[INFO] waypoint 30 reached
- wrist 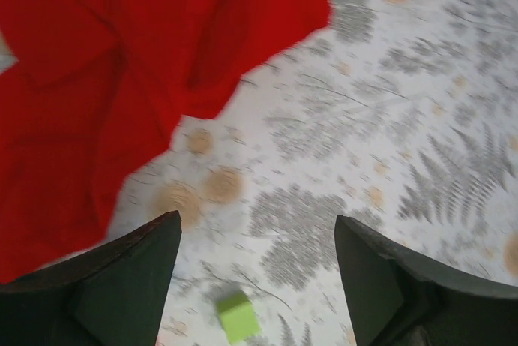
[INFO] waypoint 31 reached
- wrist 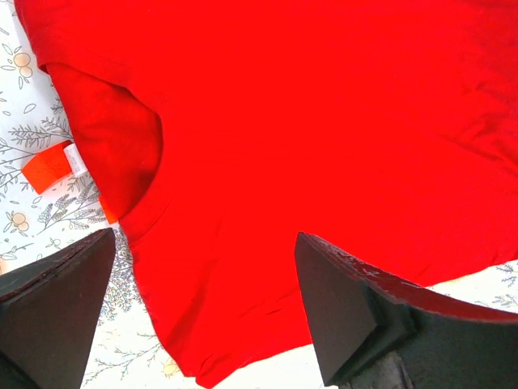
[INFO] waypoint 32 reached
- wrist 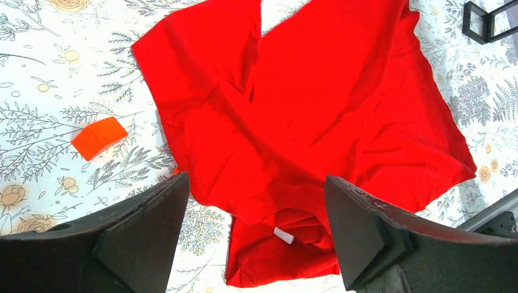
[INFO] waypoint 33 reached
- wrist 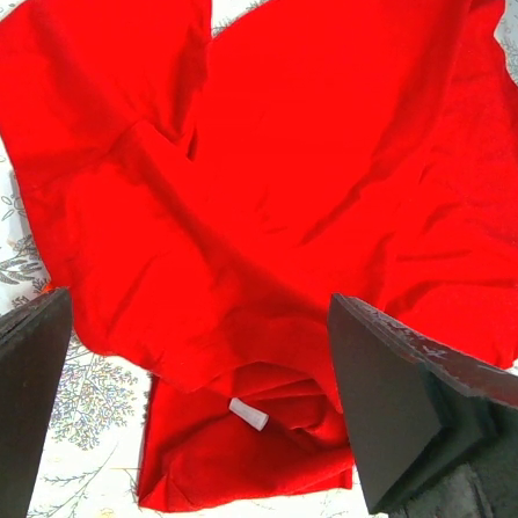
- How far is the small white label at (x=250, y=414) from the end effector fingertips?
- 7.8 inches.
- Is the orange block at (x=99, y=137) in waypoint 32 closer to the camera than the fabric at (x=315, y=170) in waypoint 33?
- Yes.
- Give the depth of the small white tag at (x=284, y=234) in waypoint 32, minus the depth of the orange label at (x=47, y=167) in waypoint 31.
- 1.9 inches.
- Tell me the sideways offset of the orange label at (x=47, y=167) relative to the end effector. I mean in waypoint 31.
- Left 4.9 inches.
